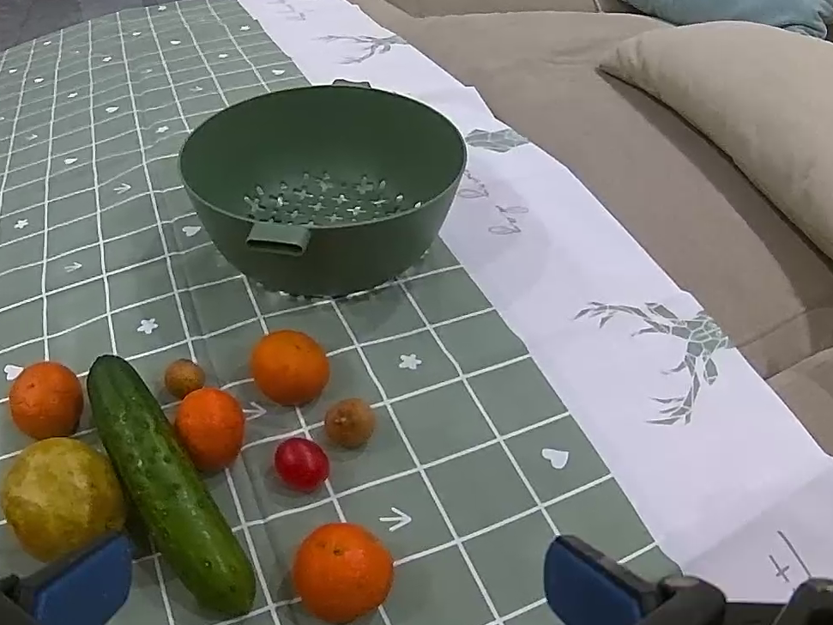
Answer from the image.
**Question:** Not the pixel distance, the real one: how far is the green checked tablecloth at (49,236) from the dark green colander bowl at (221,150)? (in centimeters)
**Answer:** 17.0 cm.

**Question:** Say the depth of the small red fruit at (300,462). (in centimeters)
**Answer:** 32.4 cm.

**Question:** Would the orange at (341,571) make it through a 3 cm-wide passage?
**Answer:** No.

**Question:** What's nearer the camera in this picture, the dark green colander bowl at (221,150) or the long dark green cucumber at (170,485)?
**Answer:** The long dark green cucumber.

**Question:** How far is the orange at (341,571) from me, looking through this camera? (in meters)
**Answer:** 0.268 m.

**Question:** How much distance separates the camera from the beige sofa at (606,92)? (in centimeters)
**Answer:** 62.3 cm.

